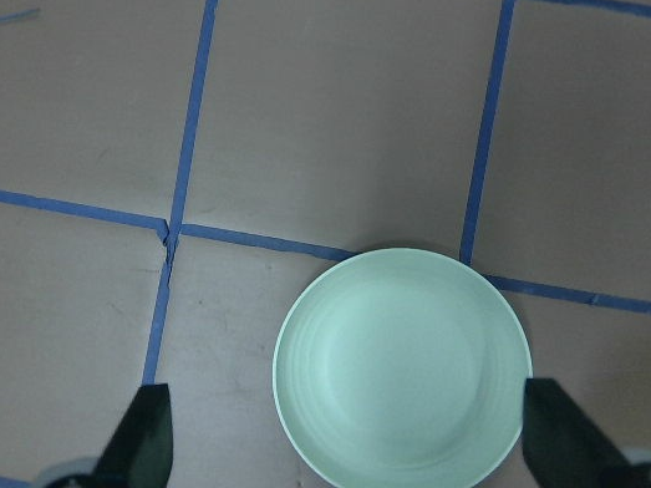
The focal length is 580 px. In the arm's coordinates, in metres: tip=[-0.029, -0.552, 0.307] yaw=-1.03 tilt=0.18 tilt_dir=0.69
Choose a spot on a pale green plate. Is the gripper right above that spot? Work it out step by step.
Pale green plate: at (401, 360)
Going straight down, the gripper lands at: (328, 289)
Offset right in the picture ~ 0.058 m
Offset up in the picture ~ -0.059 m
Picture right, in the arm's axes = (cos(yaw), sin(yaw)) = (cos(-1.03), sin(-1.03)) = (0.515, -0.857)
Picture up, in the arm's axes = (-sin(yaw), cos(yaw)) = (0.857, 0.515)
Move = offset right * picture right + offset up * picture up = 0.058 * (0.515, -0.857) + (-0.059) * (0.857, 0.515) = (-0.021, -0.080) m
Target = tip + move = (-0.029, -0.552) + (-0.021, -0.080) = (-0.050, -0.632) m
Length of the move = sqrt((-0.021)**2 + (-0.080)**2) = 0.083 m
Lined up (within 0.02 m)? 0.083 >= 0.02, so no
